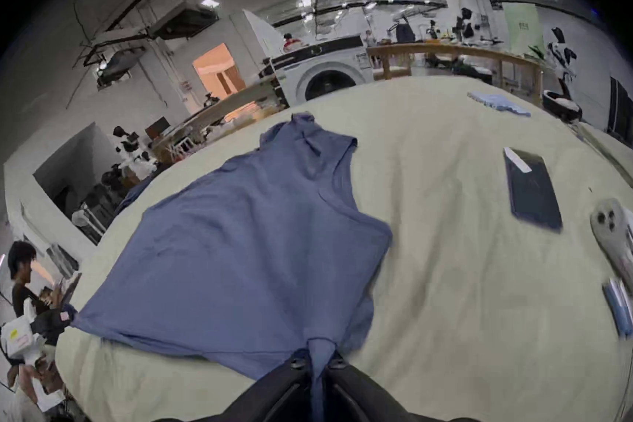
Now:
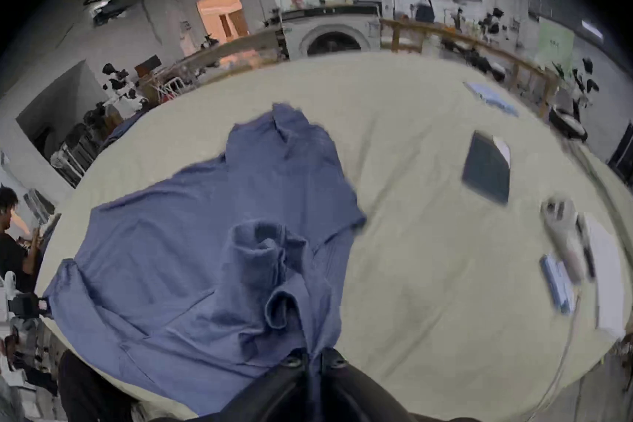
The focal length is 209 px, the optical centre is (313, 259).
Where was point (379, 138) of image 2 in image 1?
[411, 180]
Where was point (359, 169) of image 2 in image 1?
[398, 225]
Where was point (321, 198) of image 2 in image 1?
[362, 274]
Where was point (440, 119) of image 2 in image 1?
[465, 142]
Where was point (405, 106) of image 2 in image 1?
[425, 135]
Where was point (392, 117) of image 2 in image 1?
[416, 151]
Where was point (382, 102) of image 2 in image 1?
[399, 136]
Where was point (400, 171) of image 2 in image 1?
[447, 219]
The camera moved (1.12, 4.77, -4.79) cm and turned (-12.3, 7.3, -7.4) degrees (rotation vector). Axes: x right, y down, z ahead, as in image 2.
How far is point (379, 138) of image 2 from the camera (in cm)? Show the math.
Match in image 1: (411, 180)
Lens distortion: too large to triangulate
Depth: about 28.0 cm
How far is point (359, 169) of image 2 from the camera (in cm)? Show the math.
Match in image 1: (398, 225)
Lens distortion: too large to triangulate
Depth: about 25.7 cm
